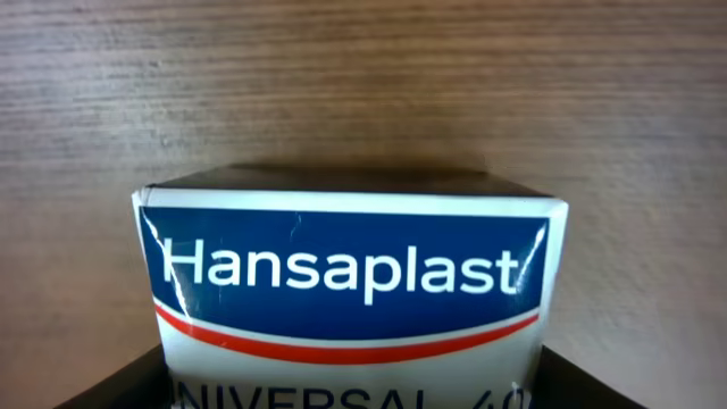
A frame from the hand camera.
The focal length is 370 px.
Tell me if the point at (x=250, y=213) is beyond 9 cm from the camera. No
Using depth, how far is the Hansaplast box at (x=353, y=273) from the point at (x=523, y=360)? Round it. 4 cm
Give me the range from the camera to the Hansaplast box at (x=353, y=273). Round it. 6 cm
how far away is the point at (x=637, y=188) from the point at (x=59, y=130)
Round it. 16 cm
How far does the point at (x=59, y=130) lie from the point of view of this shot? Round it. 11 cm
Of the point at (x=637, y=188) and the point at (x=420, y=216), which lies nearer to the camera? The point at (x=420, y=216)
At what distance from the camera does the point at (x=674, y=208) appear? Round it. 10 cm
